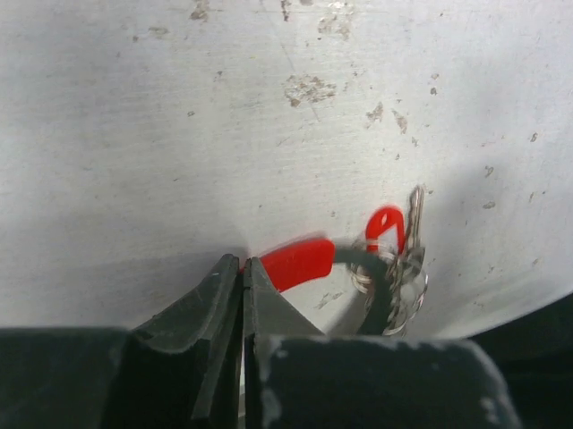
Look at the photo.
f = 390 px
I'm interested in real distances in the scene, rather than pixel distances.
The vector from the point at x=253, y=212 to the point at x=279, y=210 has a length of 1.2 cm.
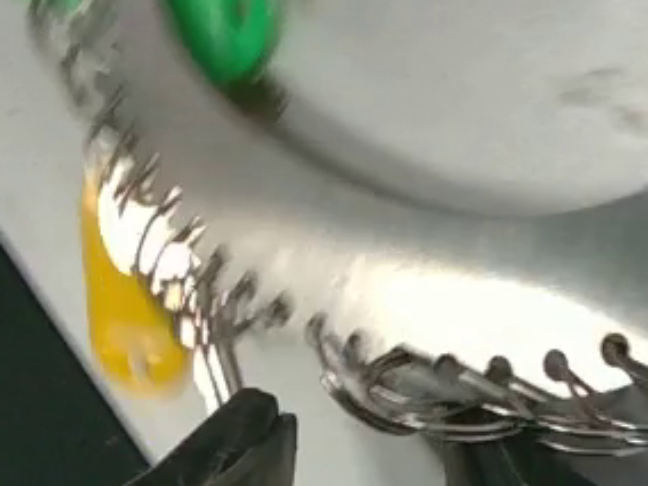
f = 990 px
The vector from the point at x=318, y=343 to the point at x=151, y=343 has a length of 5.2 cm.
